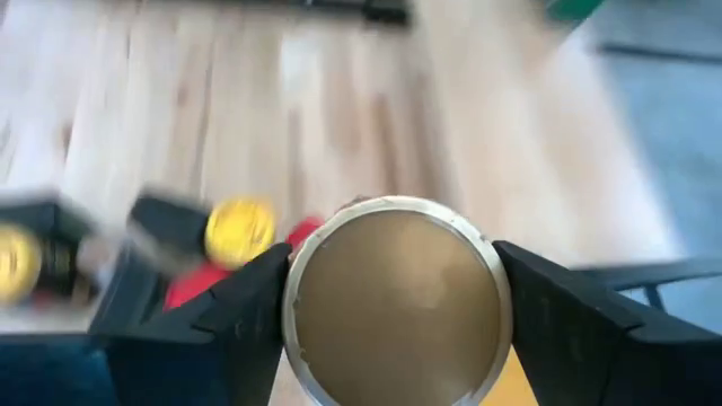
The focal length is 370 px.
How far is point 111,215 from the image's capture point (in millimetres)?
348

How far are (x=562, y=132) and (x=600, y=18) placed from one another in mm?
2296

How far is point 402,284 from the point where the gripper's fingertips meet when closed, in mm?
19

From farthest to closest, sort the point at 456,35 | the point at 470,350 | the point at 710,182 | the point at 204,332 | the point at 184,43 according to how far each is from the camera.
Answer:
1. the point at 710,182
2. the point at 184,43
3. the point at 456,35
4. the point at 470,350
5. the point at 204,332

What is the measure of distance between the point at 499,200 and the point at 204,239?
22.9cm

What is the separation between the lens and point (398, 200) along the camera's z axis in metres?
0.094

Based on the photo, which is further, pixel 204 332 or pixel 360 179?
pixel 360 179

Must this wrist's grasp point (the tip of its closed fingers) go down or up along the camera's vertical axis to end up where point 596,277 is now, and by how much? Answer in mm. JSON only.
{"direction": "down", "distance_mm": 39}

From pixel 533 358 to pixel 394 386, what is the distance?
0.108ft

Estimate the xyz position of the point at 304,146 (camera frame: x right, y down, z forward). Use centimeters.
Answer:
(-6.5, -6.3, 42.4)

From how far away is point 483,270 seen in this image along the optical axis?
92mm

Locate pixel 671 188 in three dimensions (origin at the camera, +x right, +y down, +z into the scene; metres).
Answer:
(1.427, -0.054, 1.656)

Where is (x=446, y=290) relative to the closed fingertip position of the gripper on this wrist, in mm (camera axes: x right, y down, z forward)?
(11, 4, -18)

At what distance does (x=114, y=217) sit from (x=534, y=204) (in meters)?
0.377

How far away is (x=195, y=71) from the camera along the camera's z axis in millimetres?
427

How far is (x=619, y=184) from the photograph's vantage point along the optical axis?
1.026 feet

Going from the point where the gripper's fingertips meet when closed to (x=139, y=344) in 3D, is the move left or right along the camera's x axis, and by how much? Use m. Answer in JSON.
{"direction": "left", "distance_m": 0.036}

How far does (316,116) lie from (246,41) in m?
0.137

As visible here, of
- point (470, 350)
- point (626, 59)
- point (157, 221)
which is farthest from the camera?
point (626, 59)

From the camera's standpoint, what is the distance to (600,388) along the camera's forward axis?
0.064 meters

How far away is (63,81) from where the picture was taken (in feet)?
1.269

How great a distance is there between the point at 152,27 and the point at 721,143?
8.255 ft

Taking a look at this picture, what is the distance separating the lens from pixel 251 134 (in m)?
0.413

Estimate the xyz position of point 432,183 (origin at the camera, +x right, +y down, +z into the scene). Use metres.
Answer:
(0.088, -0.021, 0.443)

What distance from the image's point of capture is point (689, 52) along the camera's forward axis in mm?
2091

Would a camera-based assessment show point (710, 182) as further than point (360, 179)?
Yes
